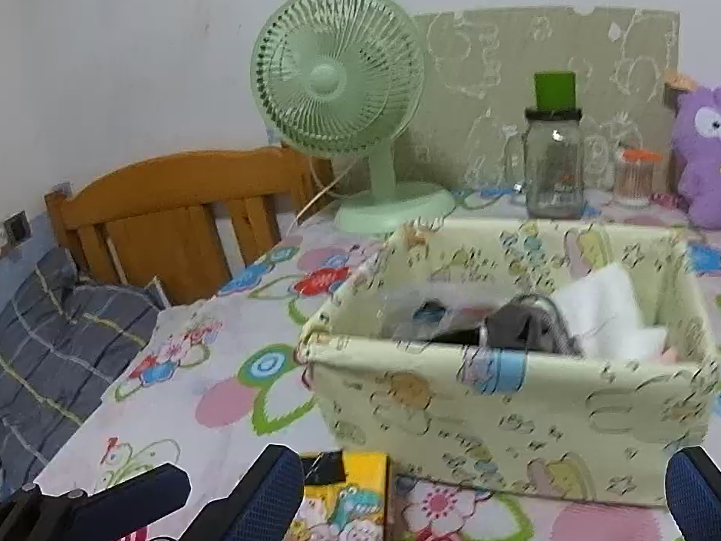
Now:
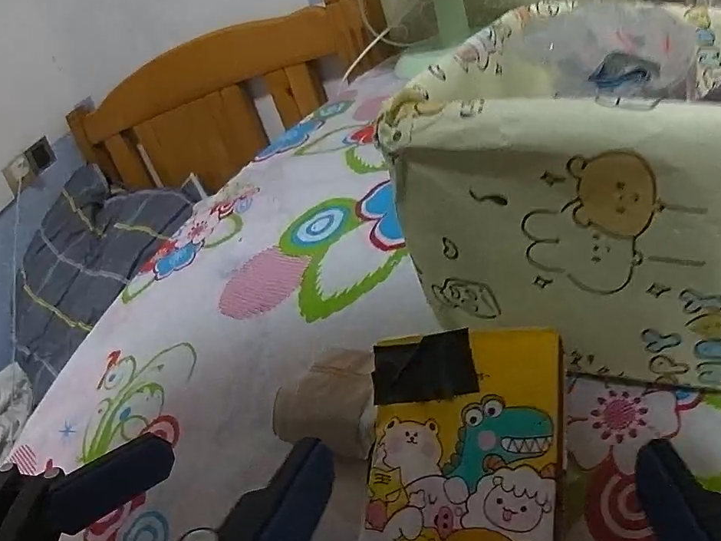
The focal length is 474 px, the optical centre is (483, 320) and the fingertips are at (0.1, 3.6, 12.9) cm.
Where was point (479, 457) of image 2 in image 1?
[345, 514]
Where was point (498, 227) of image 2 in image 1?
[359, 399]
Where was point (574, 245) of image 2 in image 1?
[397, 410]
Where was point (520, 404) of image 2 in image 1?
[365, 488]
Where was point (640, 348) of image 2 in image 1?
[444, 464]
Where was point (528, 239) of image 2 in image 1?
[373, 406]
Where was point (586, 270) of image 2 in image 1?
[405, 423]
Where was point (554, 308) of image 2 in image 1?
[393, 440]
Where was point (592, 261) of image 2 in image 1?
[407, 418]
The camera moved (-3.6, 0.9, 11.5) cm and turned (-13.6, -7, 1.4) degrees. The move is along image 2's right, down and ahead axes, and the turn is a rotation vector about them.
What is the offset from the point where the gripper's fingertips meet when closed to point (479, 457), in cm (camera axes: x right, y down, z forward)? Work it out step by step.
Match in image 1: (345, 514)
Lens distortion: too large to triangulate
Depth by eye ≈ 10.9 cm
Right of the camera = (x - centre x) · depth / focal length = (479 - 483) · 10.9 / 474 = -0.1 cm
Down from the camera = (y - centre y) · depth / focal length = (457 - 320) · 10.9 / 474 = 3.2 cm
From the fingertips = (right, down, depth) - fingertips = (-0.1, 3.2, 10.9) - (0.1, 3.6, 12.9) = (-0.2, -0.4, -2.0) cm
Between the fingers? yes
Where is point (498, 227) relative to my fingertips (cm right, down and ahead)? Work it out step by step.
Match in image 1: (359, 399)
Lens distortion: too large to triangulate
Depth by eye ≈ 11.7 cm
Right of the camera = (x - centre x) · depth / focal length = (498 - 483) · 11.7 / 474 = 0.4 cm
Down from the camera = (y - centre y) · depth / focal length = (227 - 320) · 11.7 / 474 = -2.3 cm
From the fingertips = (right, down, depth) - fingertips = (0.4, -2.3, 11.7) - (0.1, 3.6, 12.9) = (0.3, -5.9, -1.2) cm
Between the fingers? no
